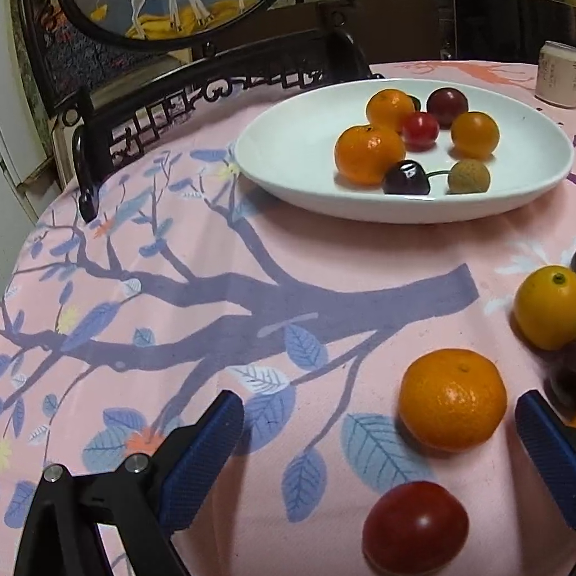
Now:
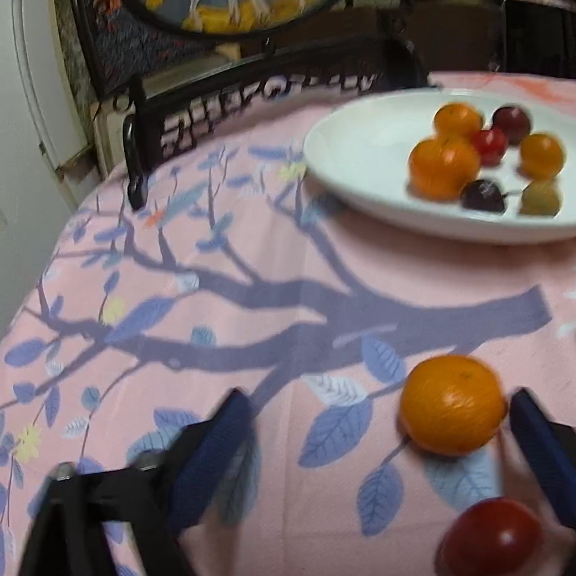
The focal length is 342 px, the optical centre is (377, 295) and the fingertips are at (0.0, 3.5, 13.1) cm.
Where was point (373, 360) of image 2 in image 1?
[295, 348]
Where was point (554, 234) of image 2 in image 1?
[481, 210]
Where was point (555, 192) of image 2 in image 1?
[484, 169]
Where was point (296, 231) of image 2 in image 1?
[227, 229]
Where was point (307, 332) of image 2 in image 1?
[233, 325]
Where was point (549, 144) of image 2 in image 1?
[481, 122]
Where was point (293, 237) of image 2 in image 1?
[225, 235]
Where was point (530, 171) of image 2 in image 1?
[462, 151]
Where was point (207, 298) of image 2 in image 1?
[147, 301]
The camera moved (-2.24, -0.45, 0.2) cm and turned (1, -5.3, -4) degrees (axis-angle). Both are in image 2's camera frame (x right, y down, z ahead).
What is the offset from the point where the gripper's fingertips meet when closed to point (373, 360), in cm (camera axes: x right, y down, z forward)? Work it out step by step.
Same point in image 1: (295, 348)
Lens distortion: small
Without the rotation = (295, 348) rotated by (-1, 5.3, 4) degrees = (324, 348)
Shift in x = 324 - 373 = -49 px
Pixels from centre = 324 - 377 = -53 px
Depth = (focal length * move right - pixels from centre * move ahead) / shift = (342 * (-2.24) - (-53) * 0.2) / (-49) = (-766.08 - (-10.6)) / (-49) = -755.48 / (-49) = 15.4 cm
Right of the camera = (x - centre x) * depth / focal length = (373 - 377) * 15.4 / 342 = -0.2 cm
Down from the camera = (y - centre y) * depth / focal length = (360 - 295) * 15.4 / 342 = 2.9 cm
From the fingertips = (right, down, depth) - fingertips = (-0.2, 2.9, 15.4) - (0.0, 3.5, 13.1) = (-0.2, -0.6, 2.3) cm
Between the fingers? no
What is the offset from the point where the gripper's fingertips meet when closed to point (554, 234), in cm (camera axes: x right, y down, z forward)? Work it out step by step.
Same point in image 1: (481, 210)
Lens distortion: too large to triangulate
Depth by eye ≈ 15.6 cm
Right of the camera ≈ 9.0 cm
Down from the camera ≈ -3.1 cm
From the fingertips = (right, down, depth) - fingertips = (9.0, -3.1, 15.6) - (0.0, 3.5, 13.1) = (9.0, -6.6, 2.5) cm
Between the fingers? no
